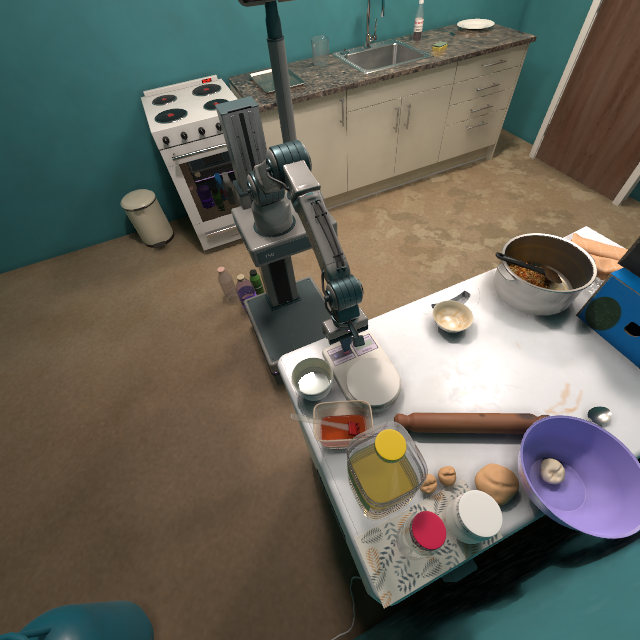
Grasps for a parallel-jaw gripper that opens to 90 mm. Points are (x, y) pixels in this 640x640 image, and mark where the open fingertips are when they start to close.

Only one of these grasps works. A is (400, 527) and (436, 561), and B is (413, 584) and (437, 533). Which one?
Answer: A

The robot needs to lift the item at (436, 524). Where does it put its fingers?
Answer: [[411, 509], [440, 555]]

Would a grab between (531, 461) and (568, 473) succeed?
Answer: Yes

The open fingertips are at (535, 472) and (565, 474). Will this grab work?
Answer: Yes

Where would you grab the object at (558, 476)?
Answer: [[533, 473], [567, 472]]

